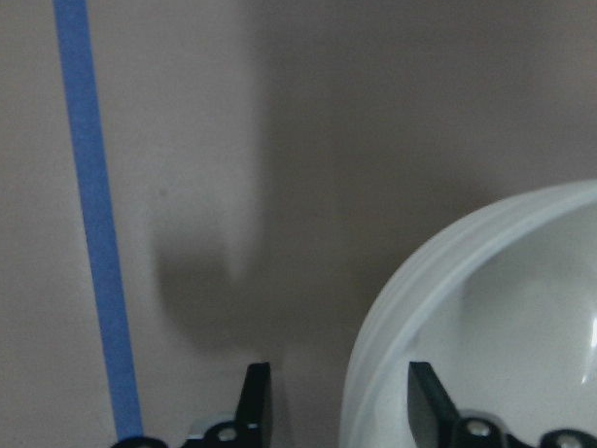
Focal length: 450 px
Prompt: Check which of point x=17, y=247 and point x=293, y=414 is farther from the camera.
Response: point x=293, y=414

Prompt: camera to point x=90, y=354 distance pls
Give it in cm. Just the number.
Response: 16.9

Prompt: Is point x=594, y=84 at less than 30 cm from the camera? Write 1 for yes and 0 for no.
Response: 1

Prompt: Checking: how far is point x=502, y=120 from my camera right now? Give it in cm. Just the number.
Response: 16.9

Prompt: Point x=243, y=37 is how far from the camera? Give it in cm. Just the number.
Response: 15.3

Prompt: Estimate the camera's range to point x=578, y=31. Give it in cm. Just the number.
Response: 16.6

